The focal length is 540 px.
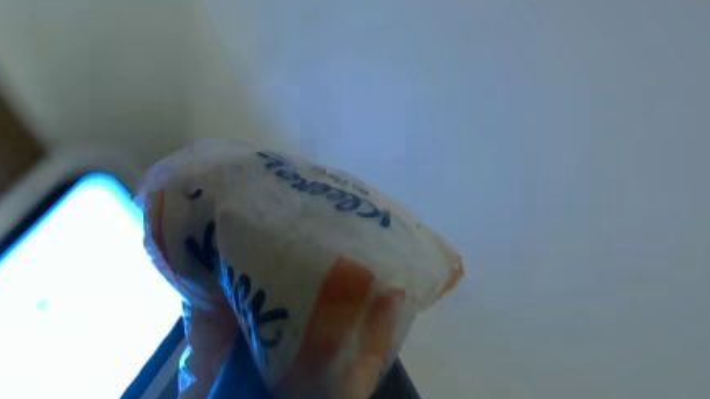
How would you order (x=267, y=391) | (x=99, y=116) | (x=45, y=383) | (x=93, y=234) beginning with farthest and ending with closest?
(x=99, y=116) > (x=93, y=234) > (x=45, y=383) > (x=267, y=391)

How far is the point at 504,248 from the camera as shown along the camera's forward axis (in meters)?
0.232

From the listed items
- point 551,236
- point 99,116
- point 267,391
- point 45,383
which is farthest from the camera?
point 99,116

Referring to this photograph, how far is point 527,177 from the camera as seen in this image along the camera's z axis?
21.4cm

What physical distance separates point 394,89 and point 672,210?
4.37 inches

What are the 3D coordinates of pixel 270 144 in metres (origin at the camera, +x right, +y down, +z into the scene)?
(-0.038, -0.025, 0.235)

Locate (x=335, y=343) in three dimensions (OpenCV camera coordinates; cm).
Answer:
(-0.3, 1.9, 7.0)

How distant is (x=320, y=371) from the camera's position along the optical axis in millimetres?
70

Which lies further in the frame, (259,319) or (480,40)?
(480,40)

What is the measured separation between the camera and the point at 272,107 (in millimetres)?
226

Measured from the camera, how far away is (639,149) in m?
0.201

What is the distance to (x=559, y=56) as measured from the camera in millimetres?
192

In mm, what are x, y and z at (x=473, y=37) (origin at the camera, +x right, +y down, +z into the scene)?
(42, -58, 194)

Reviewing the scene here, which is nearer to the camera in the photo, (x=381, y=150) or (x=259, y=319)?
(x=259, y=319)

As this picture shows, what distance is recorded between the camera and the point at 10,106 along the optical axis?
26.0cm

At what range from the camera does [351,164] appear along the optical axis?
22.9cm

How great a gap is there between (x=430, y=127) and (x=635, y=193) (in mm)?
78

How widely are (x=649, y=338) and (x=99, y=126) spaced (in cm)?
26.7

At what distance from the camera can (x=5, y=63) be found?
25.3 centimetres

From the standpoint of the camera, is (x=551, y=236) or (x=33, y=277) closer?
(x=33, y=277)

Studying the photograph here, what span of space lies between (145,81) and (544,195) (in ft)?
0.588

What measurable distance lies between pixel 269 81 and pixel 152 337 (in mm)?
116

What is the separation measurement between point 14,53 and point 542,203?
25.9 centimetres
